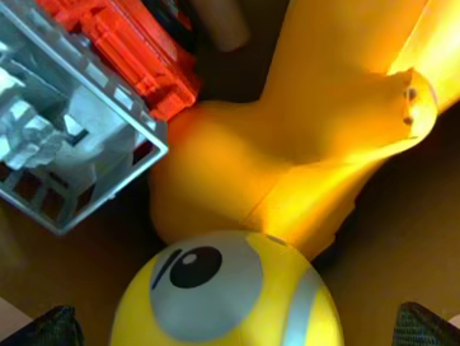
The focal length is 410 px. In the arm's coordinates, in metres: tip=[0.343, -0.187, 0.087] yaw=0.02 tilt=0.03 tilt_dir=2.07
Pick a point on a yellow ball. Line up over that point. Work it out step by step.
Yellow ball: pixel (229, 339)
Spot straight below the gripper: (236, 326)
Offset right in the picture ≈ -0.001 m
Offset up in the picture ≈ 0.004 m
Picture right, in the arm's axes = (cos(yaw), sin(yaw)) = (cos(0.02), sin(0.02)) = (1.000, 0.020)
Picture up, in the arm's axes = (-sin(yaw), cos(yaw)) = (-0.020, 1.000)
Move = offset right × picture right + offset up × picture up = -0.001 × (1.000, 0.020) + 0.004 × (-0.020, 1.000) = (-0.001, 0.004) m
Goal = tip + move = (0.343, -0.187) + (-0.001, 0.004) = (0.342, -0.183) m
Length of the move = √((-0.001)² + 0.004²) = 0.004 m
Lined up already (within 0.02 m)? 0.004 < 0.02, so yes
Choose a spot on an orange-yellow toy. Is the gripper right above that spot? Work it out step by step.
Orange-yellow toy: pixel (412, 22)
Spot straight below the gripper: (236, 326)
Offset right in the picture ≈ 0.040 m
Offset up in the picture ≈ 0.065 m
Picture right, in the arm's axes = (cos(yaw), sin(yaw)) = (cos(0.02), sin(0.02)) = (1.000, 0.020)
Picture up, in the arm's axes = (-sin(yaw), cos(yaw)) = (-0.020, 1.000)
Move = offset right × picture right + offset up × picture up = 0.040 × (1.000, 0.020) + 0.065 × (-0.020, 1.000) = (0.039, 0.066) m
Goal = tip + move = (0.343, -0.187) + (0.039, 0.066) = (0.382, -0.121) m
Length of the move = √(0.039² + 0.066²) = 0.077 m
Lined up (within 0.02 m)? 0.077 ≥ 0.02, so no
